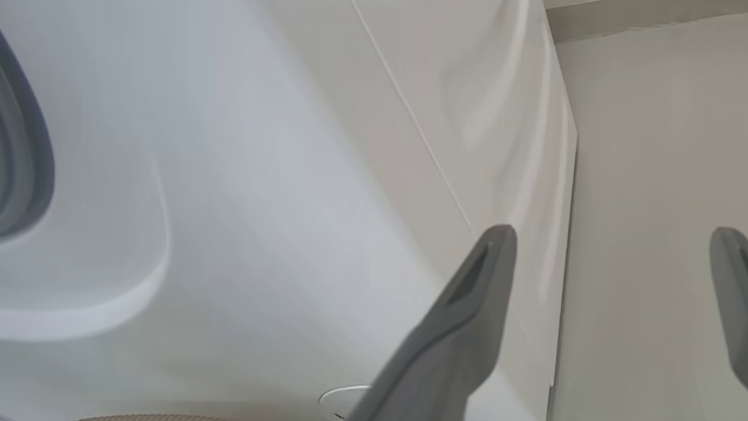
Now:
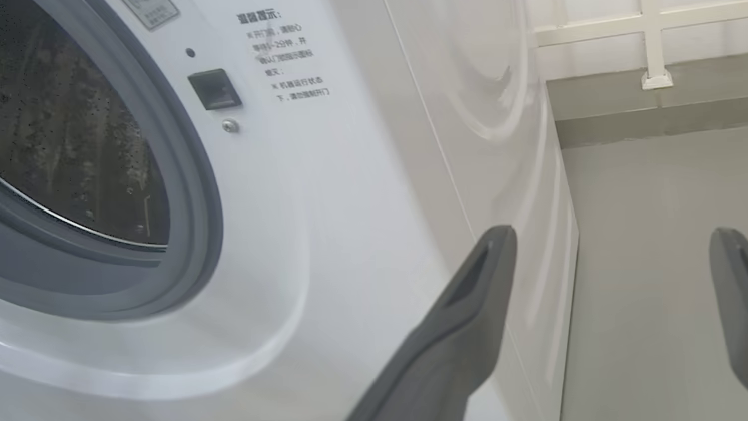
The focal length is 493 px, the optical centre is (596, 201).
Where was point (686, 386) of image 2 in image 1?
[706, 305]
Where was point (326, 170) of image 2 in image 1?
out of view
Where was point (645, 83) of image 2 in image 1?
out of view
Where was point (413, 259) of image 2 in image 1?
[300, 137]
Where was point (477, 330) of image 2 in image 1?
on the gripper
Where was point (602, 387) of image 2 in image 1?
[607, 308]
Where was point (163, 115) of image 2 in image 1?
out of view
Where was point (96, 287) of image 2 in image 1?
out of view
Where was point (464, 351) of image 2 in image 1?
on the gripper
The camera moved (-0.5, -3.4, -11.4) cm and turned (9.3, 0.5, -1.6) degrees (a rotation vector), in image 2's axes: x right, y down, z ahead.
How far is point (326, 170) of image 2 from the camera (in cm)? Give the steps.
In image 1: out of view, so can't triangulate
Estimated depth ≈ 27.8 cm
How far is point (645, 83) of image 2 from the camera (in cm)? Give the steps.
In image 1: out of view, so can't triangulate
Estimated depth ≈ 117.0 cm
